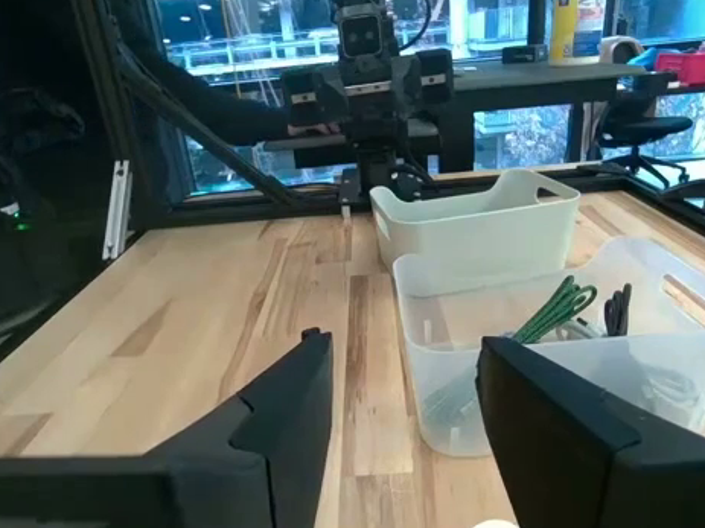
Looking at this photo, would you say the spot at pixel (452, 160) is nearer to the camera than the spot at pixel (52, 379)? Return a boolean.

false

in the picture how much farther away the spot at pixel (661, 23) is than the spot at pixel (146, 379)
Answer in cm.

about 294.5 cm

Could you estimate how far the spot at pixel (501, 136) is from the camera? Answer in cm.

about 322.2 cm

